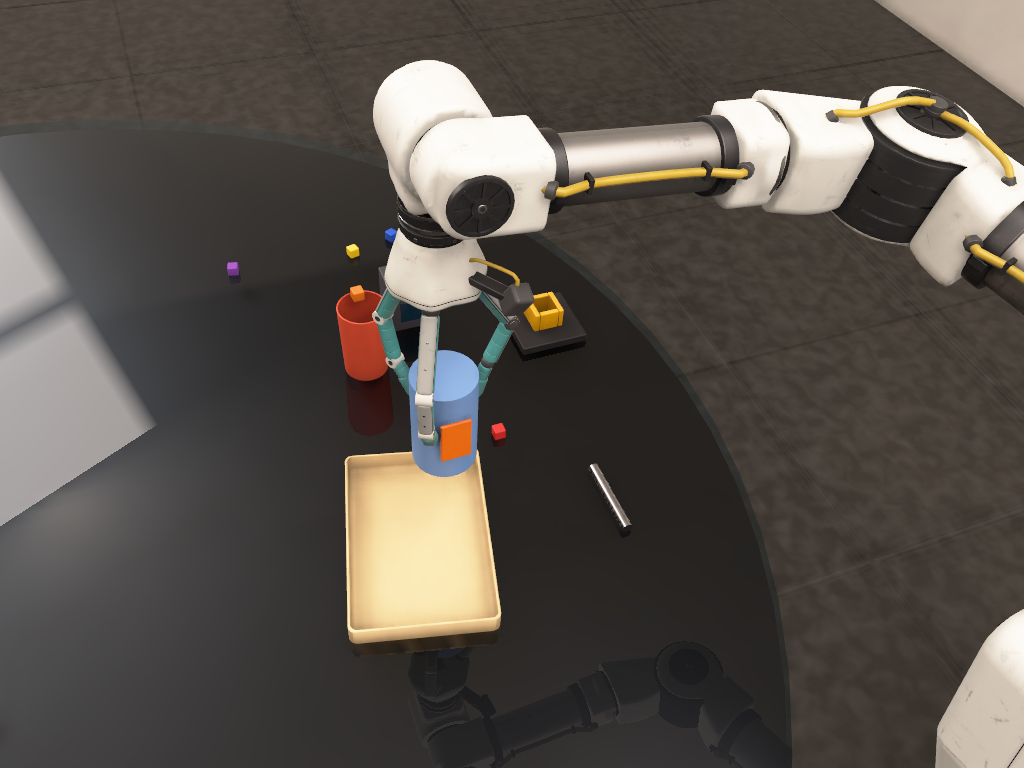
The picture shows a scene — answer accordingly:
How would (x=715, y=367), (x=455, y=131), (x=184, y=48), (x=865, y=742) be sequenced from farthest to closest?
(x=184, y=48)
(x=715, y=367)
(x=865, y=742)
(x=455, y=131)

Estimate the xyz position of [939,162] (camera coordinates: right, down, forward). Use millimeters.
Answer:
(313, -162, 688)

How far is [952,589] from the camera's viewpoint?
6.194 ft

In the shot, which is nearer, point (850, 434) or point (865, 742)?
point (865, 742)

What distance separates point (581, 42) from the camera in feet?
11.195

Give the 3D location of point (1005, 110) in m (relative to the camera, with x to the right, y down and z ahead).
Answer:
(1.698, -0.941, 3.235)

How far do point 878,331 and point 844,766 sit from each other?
117.6 centimetres

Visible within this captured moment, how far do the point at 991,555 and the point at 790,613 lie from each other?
477 mm

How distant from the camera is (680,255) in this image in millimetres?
2585

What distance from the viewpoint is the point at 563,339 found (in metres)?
1.222

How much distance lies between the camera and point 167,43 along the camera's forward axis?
3245 millimetres

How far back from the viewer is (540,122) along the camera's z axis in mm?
3021

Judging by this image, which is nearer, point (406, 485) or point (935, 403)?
point (406, 485)

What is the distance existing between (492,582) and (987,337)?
1939 mm

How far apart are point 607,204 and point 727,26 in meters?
1.296

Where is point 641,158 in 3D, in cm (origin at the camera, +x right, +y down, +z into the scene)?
(9.1, -15.8, 65.9)

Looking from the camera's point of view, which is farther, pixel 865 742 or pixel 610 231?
pixel 610 231

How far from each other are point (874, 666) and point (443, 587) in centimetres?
113.6

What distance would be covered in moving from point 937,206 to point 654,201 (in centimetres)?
209.1

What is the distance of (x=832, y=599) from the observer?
1.857 metres

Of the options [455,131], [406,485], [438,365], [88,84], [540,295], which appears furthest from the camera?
[88,84]

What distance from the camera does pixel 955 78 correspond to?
3.375 meters

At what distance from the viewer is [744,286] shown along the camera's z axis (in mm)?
2508
